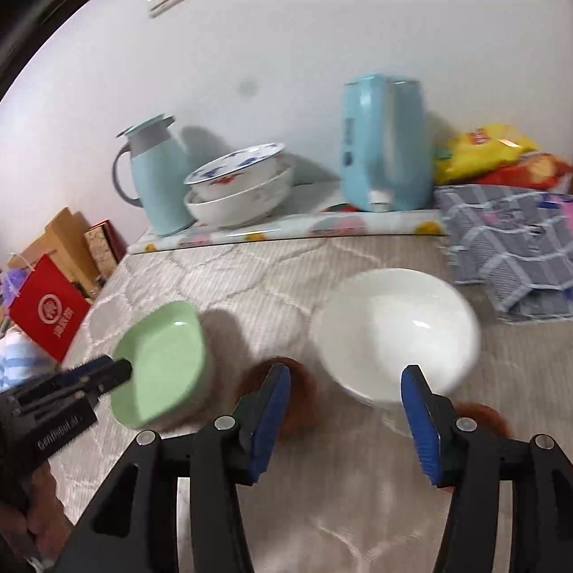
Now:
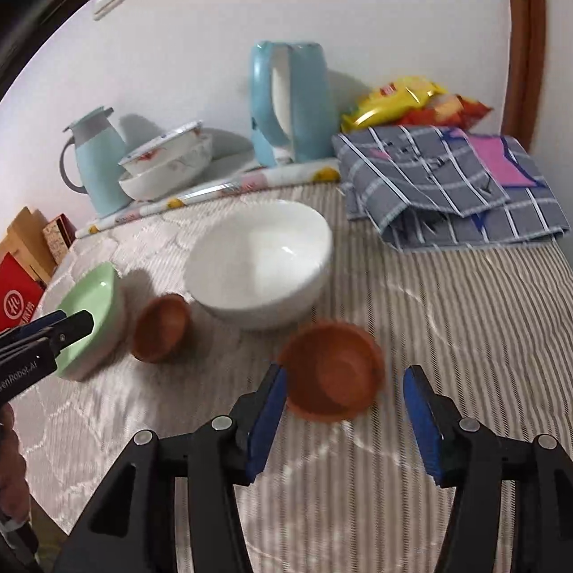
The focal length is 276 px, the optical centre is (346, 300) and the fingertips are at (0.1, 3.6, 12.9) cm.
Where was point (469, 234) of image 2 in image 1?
[559, 306]
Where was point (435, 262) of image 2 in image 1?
[534, 333]
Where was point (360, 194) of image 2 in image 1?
[478, 264]
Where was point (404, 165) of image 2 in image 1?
[510, 232]
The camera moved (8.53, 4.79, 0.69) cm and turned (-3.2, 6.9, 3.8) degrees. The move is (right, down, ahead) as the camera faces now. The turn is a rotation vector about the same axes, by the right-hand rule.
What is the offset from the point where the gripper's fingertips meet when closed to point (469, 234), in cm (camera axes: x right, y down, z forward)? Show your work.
Same point in image 1: (559, 306)
Lens distortion: too large to triangulate
Depth by eye ≈ 27.3 cm
Right of the camera ≈ 13.4 cm
Down from the camera ≈ -7.2 cm
From the fingertips = (right, down, depth) - fingertips = (13.4, -7.2, 27.3) - (0.1, 3.6, 12.9) = (13.3, -10.8, 14.4) cm
Between the fingers? no
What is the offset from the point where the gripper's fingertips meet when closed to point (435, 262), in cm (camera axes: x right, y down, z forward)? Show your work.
Same point in image 1: (534, 333)
Lens distortion: too large to triangulate
Depth by eye ≈ 25.9 cm
Right of the camera ≈ 8.8 cm
Down from the camera ≈ -3.8 cm
From the fingertips = (right, down, depth) - fingertips = (8.8, -3.8, 25.9) - (0.1, 3.6, 12.9) = (8.7, -7.4, 13.0) cm
Between the fingers? no
